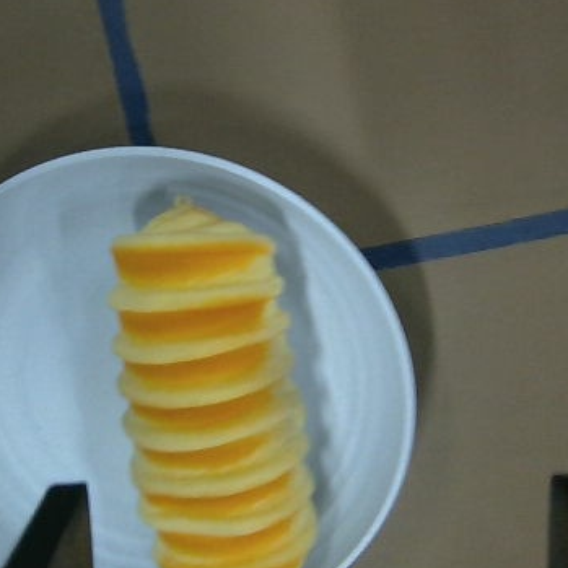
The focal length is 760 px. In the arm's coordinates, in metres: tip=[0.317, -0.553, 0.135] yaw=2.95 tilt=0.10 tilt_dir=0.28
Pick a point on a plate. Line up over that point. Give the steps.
Plate: pixel (7, 402)
Where the gripper would land: (320, 318)
Offset right in the picture ≈ -0.129 m
Offset up in the picture ≈ -0.036 m
Picture right, in the arm's axes = (cos(yaw), sin(yaw)) = (cos(2.95), sin(2.95)) = (-0.982, 0.190)
Picture up, in the arm's axes = (-sin(yaw), cos(yaw)) = (-0.190, -0.982)
Move = offset right · picture right + offset up · picture up = -0.129 · (-0.982, 0.190) + (-0.036) · (-0.190, -0.982) = (0.134, 0.011) m
Target = tip + move = (0.317, -0.553) + (0.134, 0.011) = (0.451, -0.542) m
Distance to move = √(0.134² + 0.011²) = 0.134 m
Lined up already (within 0.02 m)? 0.134 ≥ 0.02, so no
